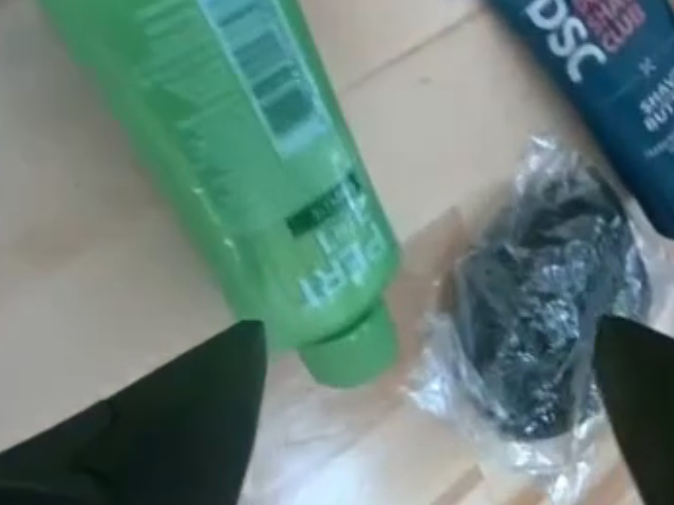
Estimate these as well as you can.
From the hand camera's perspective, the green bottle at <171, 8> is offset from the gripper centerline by 5.4 cm up.
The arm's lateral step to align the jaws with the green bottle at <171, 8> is 4.1 cm left.
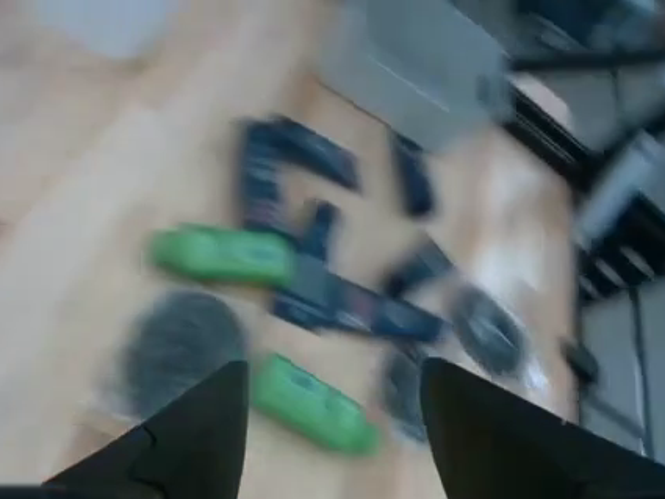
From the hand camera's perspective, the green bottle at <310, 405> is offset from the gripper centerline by 12.9 cm down.
